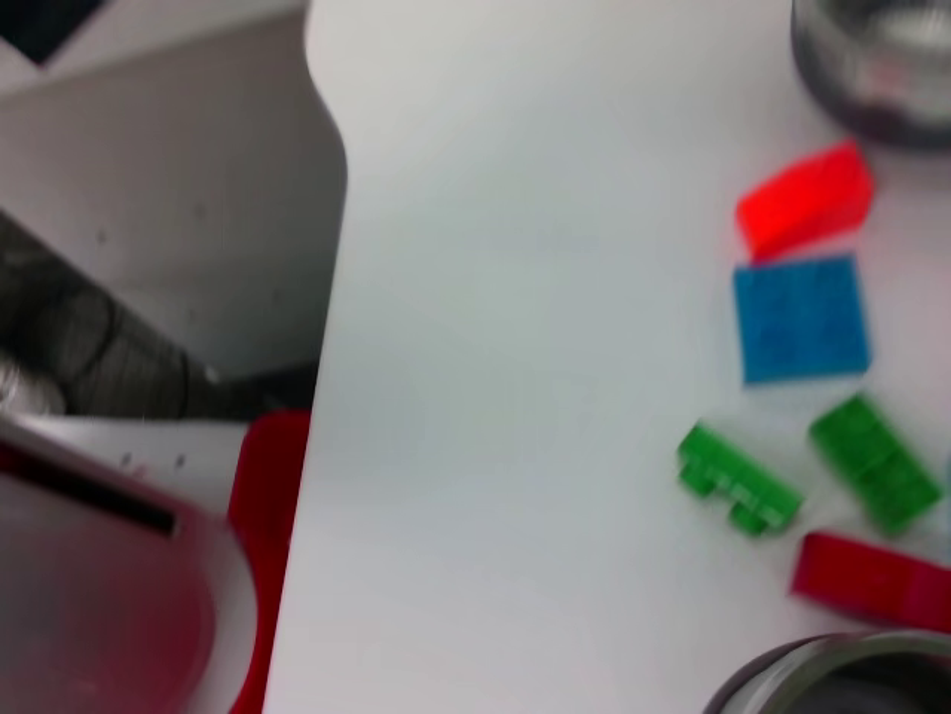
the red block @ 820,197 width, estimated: 2.1cm.
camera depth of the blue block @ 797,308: 23.7cm.
